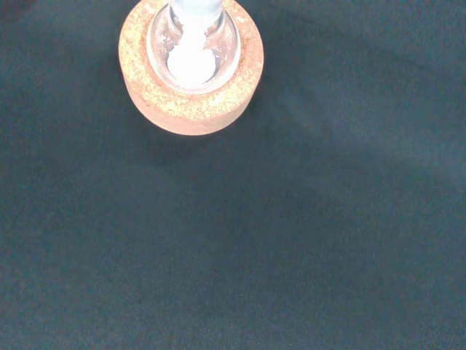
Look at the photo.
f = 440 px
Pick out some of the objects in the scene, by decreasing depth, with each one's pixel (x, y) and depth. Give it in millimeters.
round cork stand: [174, 111]; 238 mm
clear glass flask: [194, 47]; 230 mm

